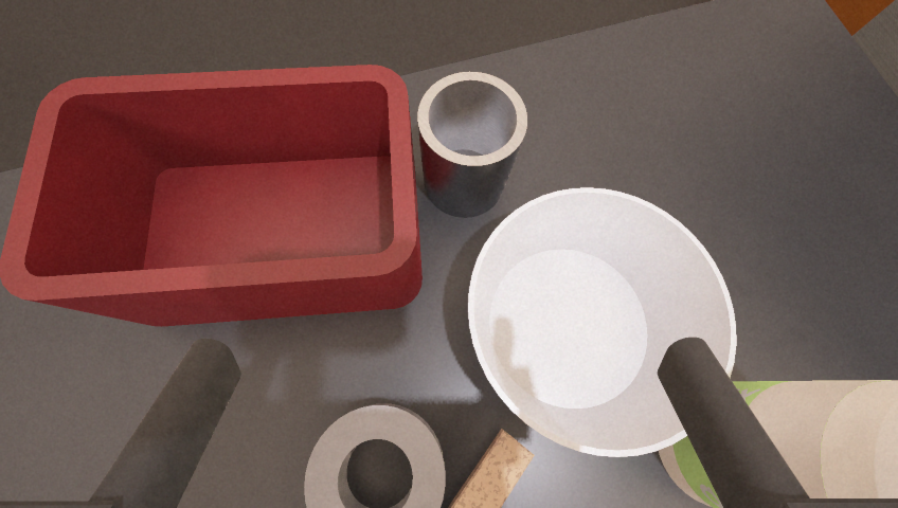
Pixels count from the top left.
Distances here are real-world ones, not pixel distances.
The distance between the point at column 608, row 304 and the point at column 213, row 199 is 218 millimetres.
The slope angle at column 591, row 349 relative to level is 0°.
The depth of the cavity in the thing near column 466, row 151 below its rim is 57 millimetres.
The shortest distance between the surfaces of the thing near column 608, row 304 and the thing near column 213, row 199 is 24 millimetres.
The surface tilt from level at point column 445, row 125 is 89°.
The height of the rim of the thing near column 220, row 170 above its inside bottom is 61 millimetres.
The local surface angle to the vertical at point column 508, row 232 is 13°.
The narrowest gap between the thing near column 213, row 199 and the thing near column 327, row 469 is 46 millimetres.
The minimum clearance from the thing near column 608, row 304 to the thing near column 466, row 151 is 20 millimetres.
